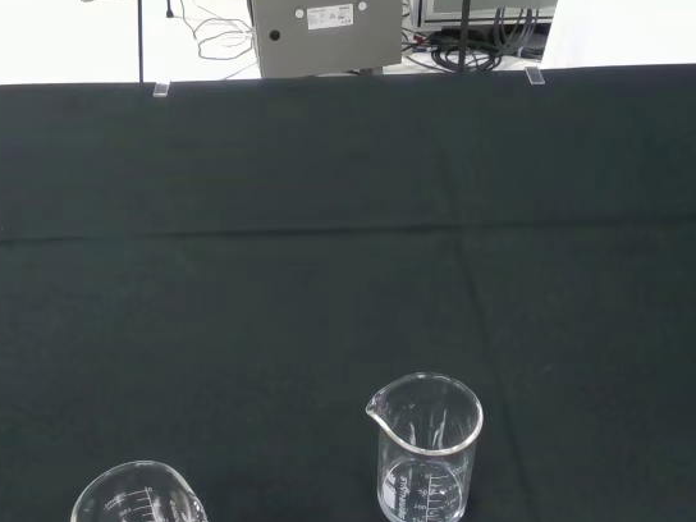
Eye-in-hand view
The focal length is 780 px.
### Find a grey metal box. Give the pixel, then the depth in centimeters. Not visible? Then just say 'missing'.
(325, 14), 204.9 cm

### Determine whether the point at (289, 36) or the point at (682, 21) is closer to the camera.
point at (682, 21)

